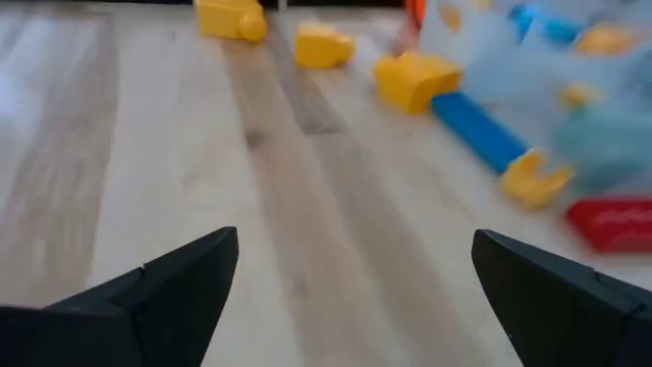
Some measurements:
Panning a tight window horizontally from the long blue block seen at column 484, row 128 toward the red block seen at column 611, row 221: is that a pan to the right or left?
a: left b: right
b
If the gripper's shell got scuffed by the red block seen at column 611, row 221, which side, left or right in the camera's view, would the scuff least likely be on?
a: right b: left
b
